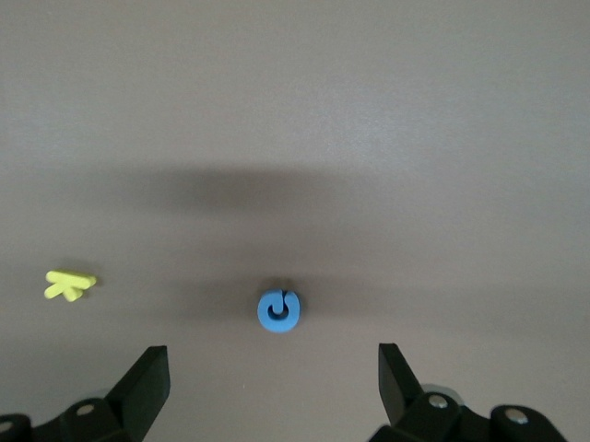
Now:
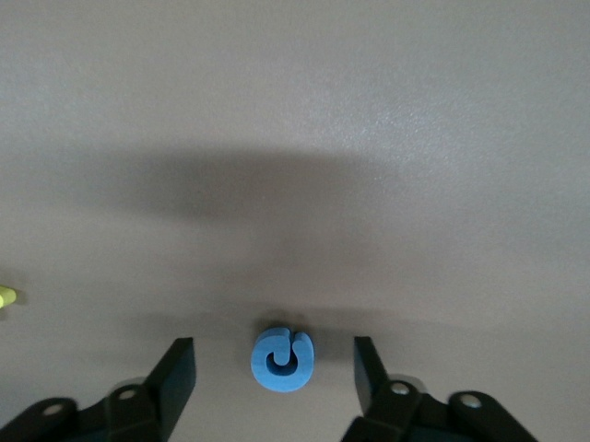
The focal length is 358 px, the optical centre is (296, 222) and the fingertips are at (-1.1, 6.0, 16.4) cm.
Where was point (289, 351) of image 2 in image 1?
[282, 303]
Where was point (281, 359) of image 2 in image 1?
[277, 309]
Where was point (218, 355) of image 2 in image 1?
[233, 307]
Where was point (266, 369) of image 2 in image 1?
[268, 317]
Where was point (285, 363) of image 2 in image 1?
[280, 312]
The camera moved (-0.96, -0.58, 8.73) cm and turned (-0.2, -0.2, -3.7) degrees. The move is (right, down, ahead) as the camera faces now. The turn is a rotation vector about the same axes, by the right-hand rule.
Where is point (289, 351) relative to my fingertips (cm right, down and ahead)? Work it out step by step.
In image 1: (282, 303)
Lens distortion: small
With the camera's turn undone = (282, 303) rotated by (0.2, 0.2, 3.7) degrees = (278, 301)
Disparity in y = 301 - 351 = -50 px
Pixels from centre = 301 - 222 = 79 px
Depth = (focal length × move down - pixels from centre × move ahead) / disparity = (358 × (-0.58) - 79 × 8.73) / (-50) = (-207.64 - 689.67) / (-50) = -897.31 / (-50) = 17.9 cm
Right of the camera = (x - centre x) × depth / focal length = (289 - 296) × 17.9 / 358 = -0.3 cm
Down from the camera = (y - centre y) × depth / focal length = (351 - 222) × 17.9 / 358 = 6.5 cm
Offset = (right, down, depth) - fingertips = (-0.3, 6.5, 17.9) - (-1.1, 6.0, 16.4) = (0.8, 0.5, 1.5) cm
Between the fingers? no
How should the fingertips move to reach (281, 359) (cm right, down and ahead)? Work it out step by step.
In image 1: (277, 309)
Lens distortion: small
With the camera's turn undone = (277, 309) rotated by (0.2, 0.2, 3.7) degrees = (273, 306)
Disparity in y = 306 - 359 = -53 px
Pixels from centre = 306 - 222 = 84 px
Depth = (focal length × move down - pixels from centre × move ahead) / disparity = (358 × (-0.58) - 84 × 8.73) / (-53) = (-207.64 - 733.32) / (-53) = -940.96 / (-53) = 17.8 cm
Right of the camera = (x - centre x) × depth / focal length = (281 - 296) × 17.8 / 358 = -0.7 cm
Down from the camera = (y - centre y) × depth / focal length = (359 - 222) × 17.8 / 358 = 6.8 cm
Offset = (right, down, depth) - fingertips = (-0.7, 6.8, 17.8) - (-1.1, 6.0, 16.4) = (0.4, 0.8, 1.4) cm
Between the fingers? maybe
